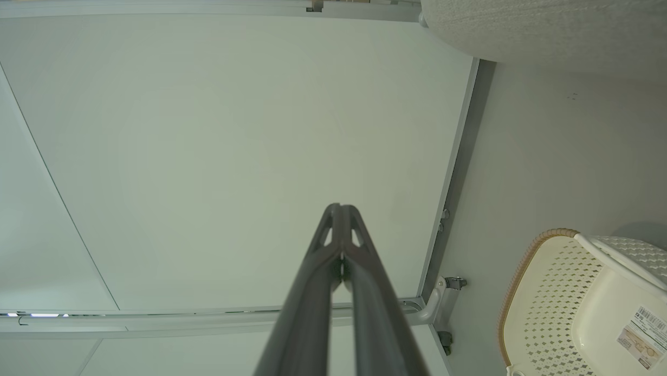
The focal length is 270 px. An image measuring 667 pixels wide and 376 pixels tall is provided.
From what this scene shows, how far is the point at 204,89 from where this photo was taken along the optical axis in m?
0.664

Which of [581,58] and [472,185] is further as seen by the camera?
[472,185]

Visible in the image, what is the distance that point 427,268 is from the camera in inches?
39.37

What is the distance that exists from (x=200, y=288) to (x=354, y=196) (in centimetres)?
66.4

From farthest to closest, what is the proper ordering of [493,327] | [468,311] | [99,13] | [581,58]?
[468,311]
[493,327]
[99,13]
[581,58]

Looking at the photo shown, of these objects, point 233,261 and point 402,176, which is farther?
point 233,261

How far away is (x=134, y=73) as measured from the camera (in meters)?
0.632

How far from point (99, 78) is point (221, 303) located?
81.8 centimetres

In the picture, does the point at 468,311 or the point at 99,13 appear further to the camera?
the point at 468,311

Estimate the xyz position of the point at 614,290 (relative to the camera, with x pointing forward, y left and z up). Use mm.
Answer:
(403, -450, -163)

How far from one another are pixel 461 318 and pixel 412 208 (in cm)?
40.8

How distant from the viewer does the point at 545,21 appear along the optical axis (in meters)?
0.197

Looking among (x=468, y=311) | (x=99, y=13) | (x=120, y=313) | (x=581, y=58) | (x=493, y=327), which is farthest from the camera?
(x=120, y=313)

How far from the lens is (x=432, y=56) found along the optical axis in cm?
66.5

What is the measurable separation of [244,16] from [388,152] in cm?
49.9

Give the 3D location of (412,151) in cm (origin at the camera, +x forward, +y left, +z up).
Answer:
(77.8, -22.9, 10.7)

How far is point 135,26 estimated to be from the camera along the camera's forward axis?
0.591 m

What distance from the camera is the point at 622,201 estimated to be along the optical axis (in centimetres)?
40.7

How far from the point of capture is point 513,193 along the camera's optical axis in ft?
2.114

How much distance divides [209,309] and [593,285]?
1.132 metres

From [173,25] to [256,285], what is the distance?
0.831m

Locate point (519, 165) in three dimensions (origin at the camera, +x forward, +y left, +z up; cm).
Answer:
(62.3, -44.1, 5.4)

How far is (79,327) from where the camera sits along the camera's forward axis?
0.906 meters
